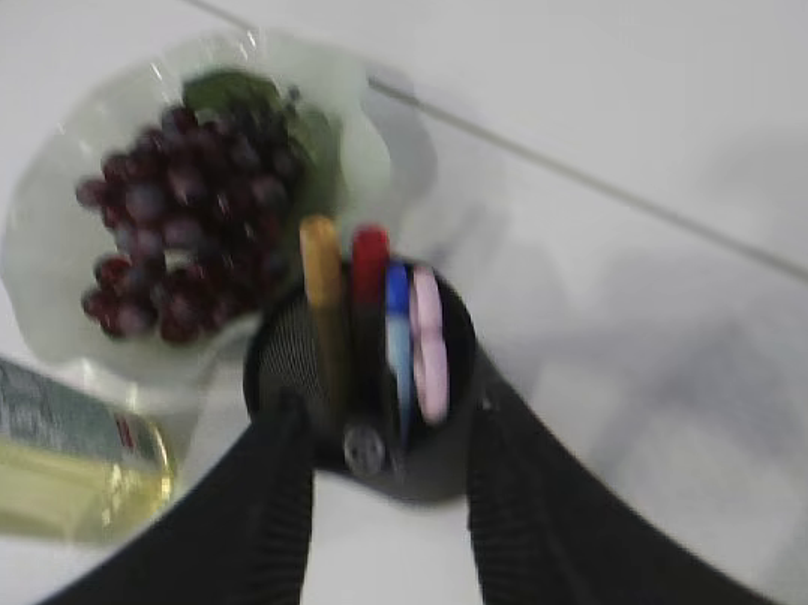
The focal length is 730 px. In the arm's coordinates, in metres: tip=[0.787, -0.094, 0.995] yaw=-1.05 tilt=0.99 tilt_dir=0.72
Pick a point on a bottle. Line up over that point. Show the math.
Bottle: pixel (18, 454)
Spot straight below the gripper: (530, 565)
Gap right in the picture ≈ -0.174 m
Gap up in the picture ≈ 0.036 m
Picture right, in the arm's axes = (cos(yaw), sin(yaw)) = (cos(-1.05), sin(-1.05)) = (0.498, -0.867)
Picture up, in the arm's axes = (-sin(yaw), cos(yaw)) = (0.867, 0.498)
Move = gap right · picture right + gap up · picture up = -0.174 · (0.498, -0.867) + 0.036 · (0.867, 0.498) = (-0.055, 0.169) m
Goal = tip + move = (0.787, -0.094) + (-0.055, 0.169) = (0.732, 0.075) m
Distance to move = √((-0.055)² + 0.169²) = 0.178 m
Lined up before the move (within 0.02 m)? 0.178 ≥ 0.02, so no
